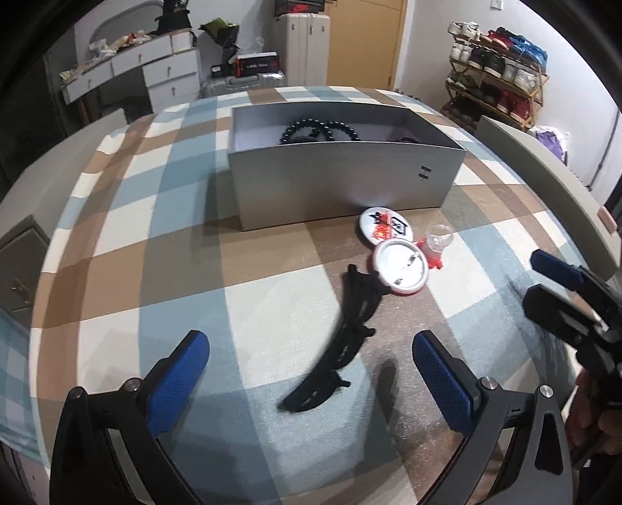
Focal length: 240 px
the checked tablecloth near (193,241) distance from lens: 163 millimeters
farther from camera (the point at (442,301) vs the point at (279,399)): the point at (442,301)
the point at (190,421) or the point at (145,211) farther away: the point at (145,211)
